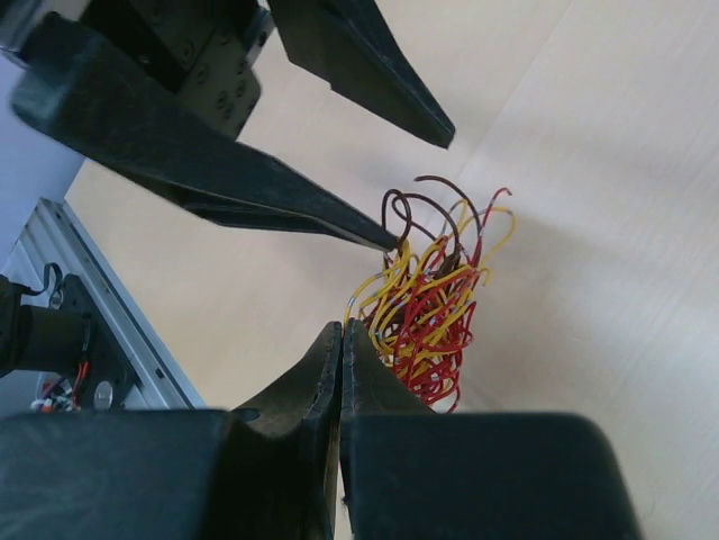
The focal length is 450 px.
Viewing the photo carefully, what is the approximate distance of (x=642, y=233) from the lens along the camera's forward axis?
0.221 meters

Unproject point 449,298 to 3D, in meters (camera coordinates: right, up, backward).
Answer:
(0.034, -0.010, -0.172)

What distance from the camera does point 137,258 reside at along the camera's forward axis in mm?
466

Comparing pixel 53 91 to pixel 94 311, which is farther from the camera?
pixel 94 311

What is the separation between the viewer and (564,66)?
0.868ft

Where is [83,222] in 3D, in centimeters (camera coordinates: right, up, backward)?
(-35.2, 6.4, -55.7)

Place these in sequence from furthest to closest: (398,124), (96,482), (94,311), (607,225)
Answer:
(94,311) > (607,225) > (398,124) > (96,482)

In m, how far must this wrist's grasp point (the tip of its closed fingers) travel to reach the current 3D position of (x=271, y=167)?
0.058

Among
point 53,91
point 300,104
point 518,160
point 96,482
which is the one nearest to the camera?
point 96,482

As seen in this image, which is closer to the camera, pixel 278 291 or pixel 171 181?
pixel 171 181

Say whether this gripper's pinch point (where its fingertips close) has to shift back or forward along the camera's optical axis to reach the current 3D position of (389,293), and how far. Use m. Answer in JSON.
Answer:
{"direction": "forward", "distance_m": 0.021}

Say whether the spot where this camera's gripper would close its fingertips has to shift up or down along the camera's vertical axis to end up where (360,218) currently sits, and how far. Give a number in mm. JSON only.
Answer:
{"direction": "up", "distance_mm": 38}

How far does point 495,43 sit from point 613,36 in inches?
2.82

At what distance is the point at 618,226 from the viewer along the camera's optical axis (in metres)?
0.228

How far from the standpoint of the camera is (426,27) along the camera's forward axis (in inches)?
13.01

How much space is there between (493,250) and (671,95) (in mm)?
120

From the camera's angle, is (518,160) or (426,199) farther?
(426,199)

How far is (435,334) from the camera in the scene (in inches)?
6.54

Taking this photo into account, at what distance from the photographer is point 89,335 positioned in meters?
0.444

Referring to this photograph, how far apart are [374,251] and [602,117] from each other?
0.157 metres

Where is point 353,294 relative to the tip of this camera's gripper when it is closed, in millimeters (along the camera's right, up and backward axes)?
(-1, 5, -155)

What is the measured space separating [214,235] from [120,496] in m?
0.397

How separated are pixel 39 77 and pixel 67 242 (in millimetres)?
545

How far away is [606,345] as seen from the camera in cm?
21.8

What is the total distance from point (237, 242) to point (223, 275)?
0.102ft

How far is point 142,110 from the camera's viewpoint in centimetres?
10.3

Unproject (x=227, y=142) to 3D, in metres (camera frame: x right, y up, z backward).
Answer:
(-0.037, 0.036, -0.123)
